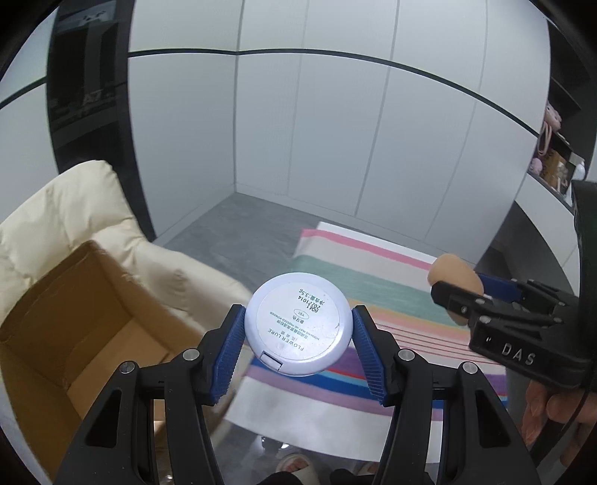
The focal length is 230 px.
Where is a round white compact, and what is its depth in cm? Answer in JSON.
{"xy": [297, 317], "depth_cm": 11.1}
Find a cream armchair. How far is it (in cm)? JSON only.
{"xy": [172, 280], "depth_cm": 38.6}
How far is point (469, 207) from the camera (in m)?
1.027
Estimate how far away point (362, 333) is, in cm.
9.4
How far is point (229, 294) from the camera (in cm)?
36.2
